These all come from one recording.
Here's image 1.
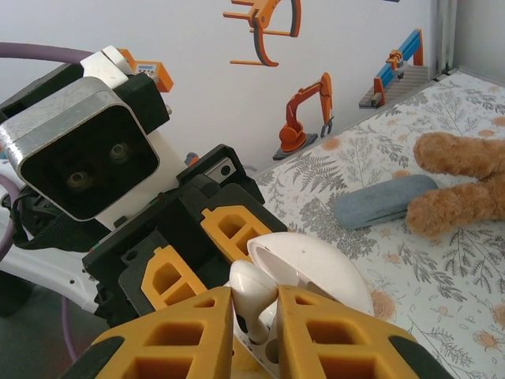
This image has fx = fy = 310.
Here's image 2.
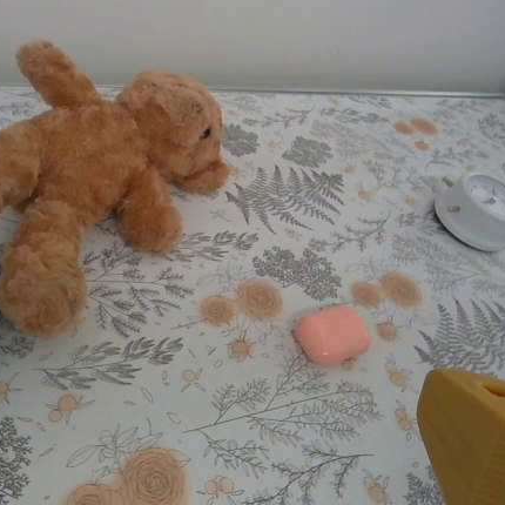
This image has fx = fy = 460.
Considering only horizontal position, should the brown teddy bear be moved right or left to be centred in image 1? left
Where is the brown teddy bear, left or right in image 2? left
